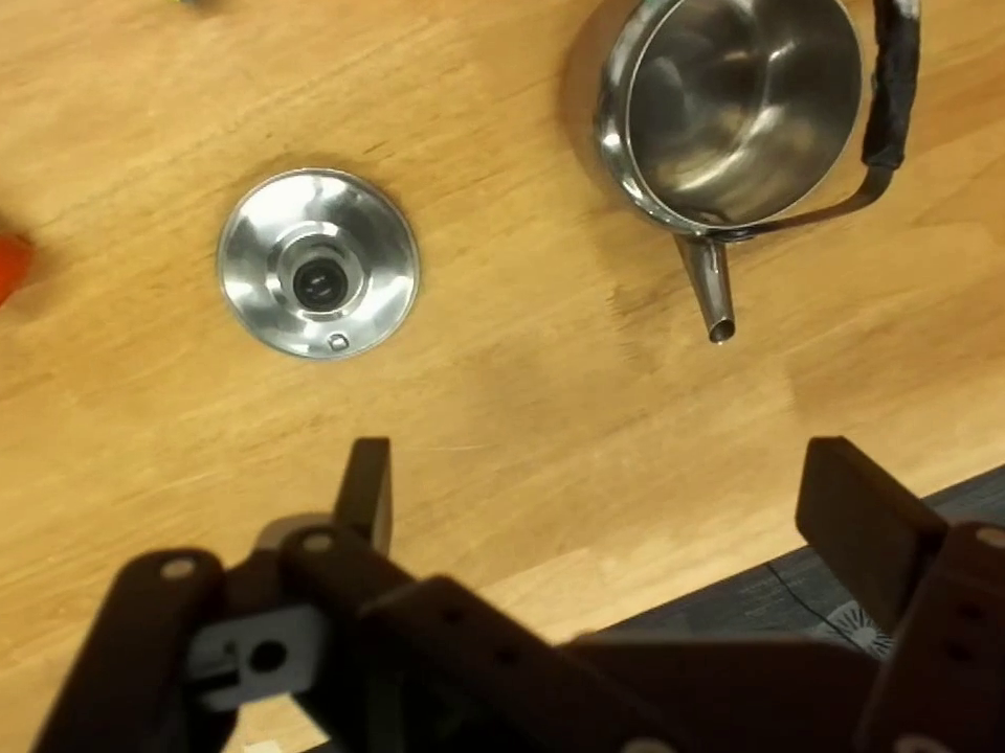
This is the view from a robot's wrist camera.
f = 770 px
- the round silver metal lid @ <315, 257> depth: 0.36 m
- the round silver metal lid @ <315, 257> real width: 0.09 m
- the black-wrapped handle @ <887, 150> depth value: 0.32 m
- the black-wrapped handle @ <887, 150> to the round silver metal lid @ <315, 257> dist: 0.25 m
